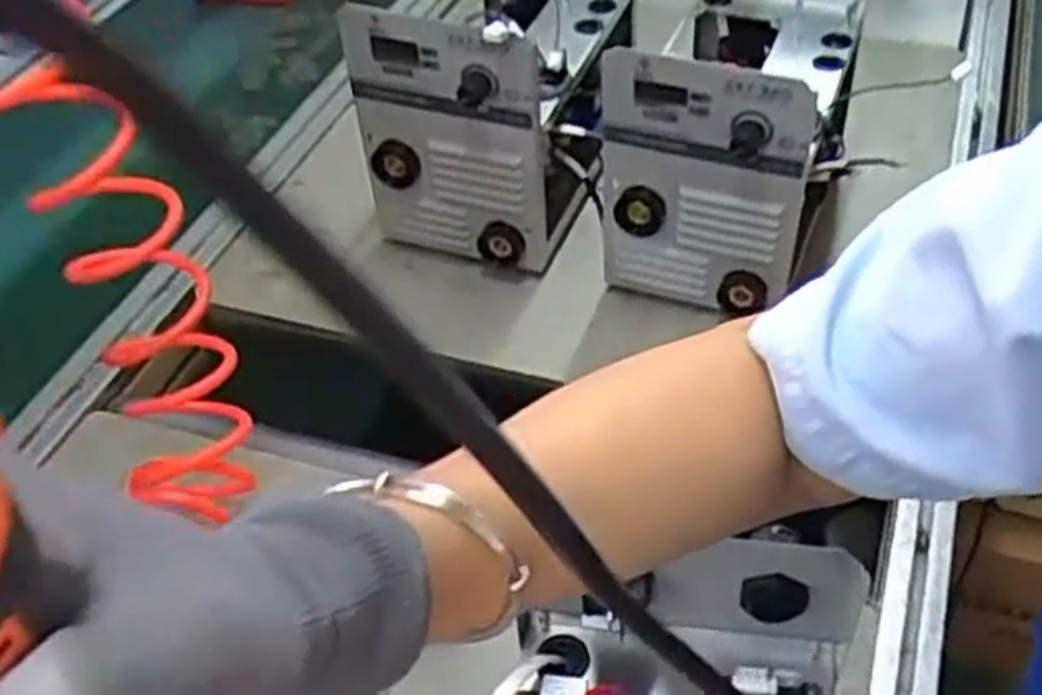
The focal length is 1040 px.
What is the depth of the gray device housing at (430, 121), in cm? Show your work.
Edge pixels: (346, 3), (540, 272)
Physical size ≈ 26.1 cm
Size in pixels = √((540 − 346)² + (272 − 3)²) = 332 px
Distance from the camera = focal length × physical size / size in pixels = 1040 × 26.1 / 332 = 81.8 cm
